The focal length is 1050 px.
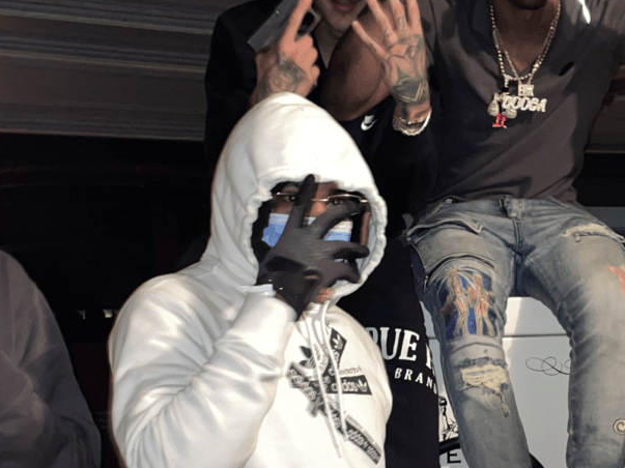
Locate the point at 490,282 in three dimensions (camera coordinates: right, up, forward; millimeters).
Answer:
(416, -112, 2431)

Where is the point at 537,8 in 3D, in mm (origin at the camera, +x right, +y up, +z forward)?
(564, 566, 2618)

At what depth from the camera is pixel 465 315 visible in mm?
2377

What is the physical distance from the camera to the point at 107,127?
5910mm

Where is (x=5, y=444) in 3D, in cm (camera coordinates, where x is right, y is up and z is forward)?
(-53, -37, 191)

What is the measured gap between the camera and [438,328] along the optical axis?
2.44 metres

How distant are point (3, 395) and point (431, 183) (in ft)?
3.56

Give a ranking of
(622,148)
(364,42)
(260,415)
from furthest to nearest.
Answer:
(622,148) → (364,42) → (260,415)

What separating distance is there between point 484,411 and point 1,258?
1.07 meters

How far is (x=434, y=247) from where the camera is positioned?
8.24ft

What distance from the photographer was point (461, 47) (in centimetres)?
266

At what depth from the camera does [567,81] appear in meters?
2.66

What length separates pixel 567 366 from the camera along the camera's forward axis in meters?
2.73

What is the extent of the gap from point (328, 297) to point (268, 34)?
757mm

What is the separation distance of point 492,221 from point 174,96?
3.00 m

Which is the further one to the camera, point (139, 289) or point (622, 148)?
point (622, 148)

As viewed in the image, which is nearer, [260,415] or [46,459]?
[260,415]

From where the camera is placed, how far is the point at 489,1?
8.80 feet

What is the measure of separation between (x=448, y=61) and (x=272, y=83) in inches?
20.6

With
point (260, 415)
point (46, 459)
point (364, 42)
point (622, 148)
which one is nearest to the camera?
point (260, 415)

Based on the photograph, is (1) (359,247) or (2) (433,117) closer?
(1) (359,247)

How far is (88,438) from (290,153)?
27.8 inches

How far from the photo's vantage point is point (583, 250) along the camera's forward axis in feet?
8.14
